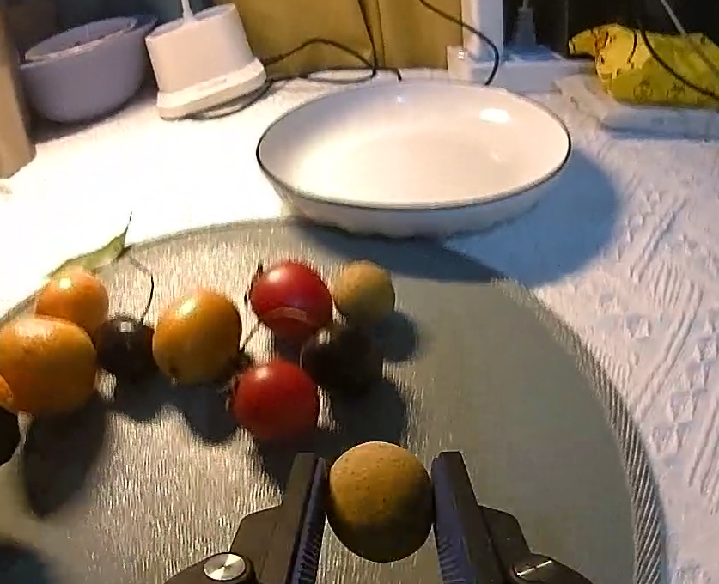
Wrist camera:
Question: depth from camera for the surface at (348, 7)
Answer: about 0.448 metres

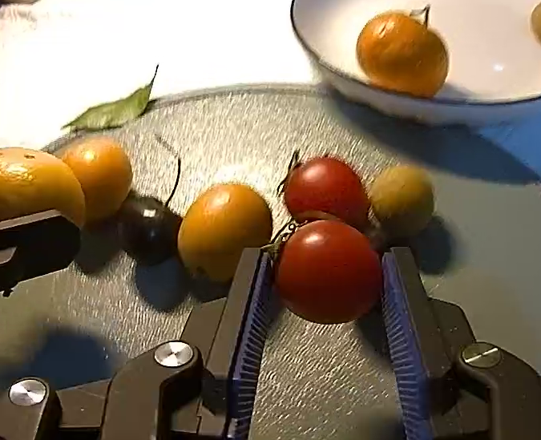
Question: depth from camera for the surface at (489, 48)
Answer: about 0.240 metres

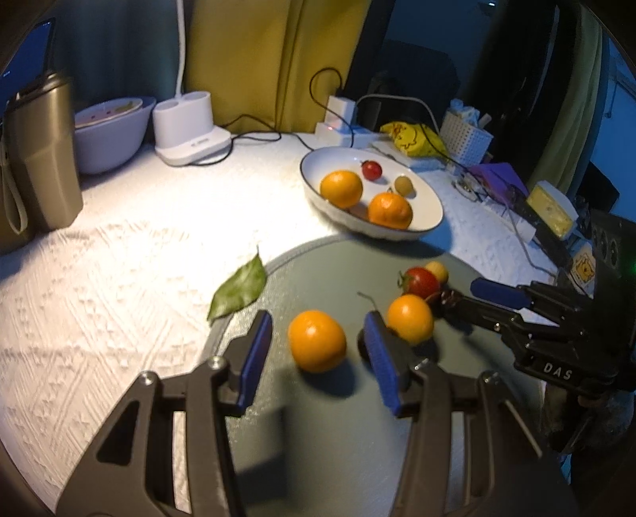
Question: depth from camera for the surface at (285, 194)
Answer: about 0.263 metres

